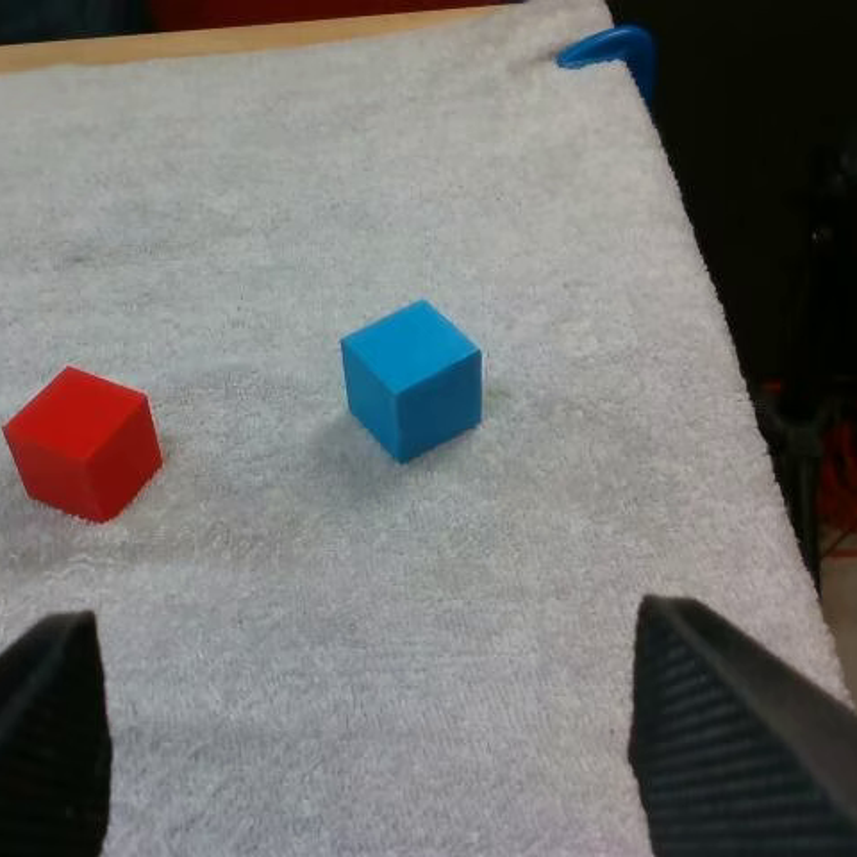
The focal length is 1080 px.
(1) Before I do anything, I need to know how wide the red cube at [83, 441] is. Round it.
Solution: 6 cm.
(2) How far into the scene is the blue cube at [411, 366], counting from the camera? Round it.
Solution: 40 cm.
(3) What's the spatial distance between the red cube at [83, 441] and the blue cube at [411, 366]? Round it.
Solution: 12 cm.
